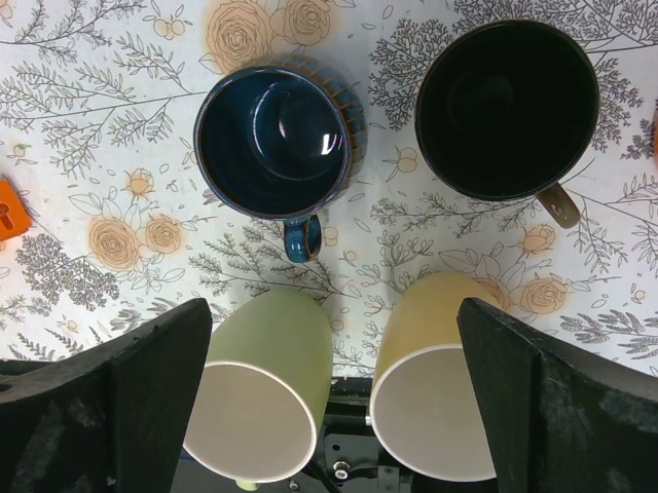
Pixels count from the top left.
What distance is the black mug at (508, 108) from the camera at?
Somewhere near 23.9 centimetres.

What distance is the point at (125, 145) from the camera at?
Somewhere near 29.5 centimetres.

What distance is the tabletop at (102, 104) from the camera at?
Somewhere near 28.7 centimetres.

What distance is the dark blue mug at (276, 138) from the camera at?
Somewhere near 27.1 centimetres.

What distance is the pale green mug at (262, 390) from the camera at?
Somewhere near 28.4 centimetres.

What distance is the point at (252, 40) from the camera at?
Somewhere near 25.7 centimetres.

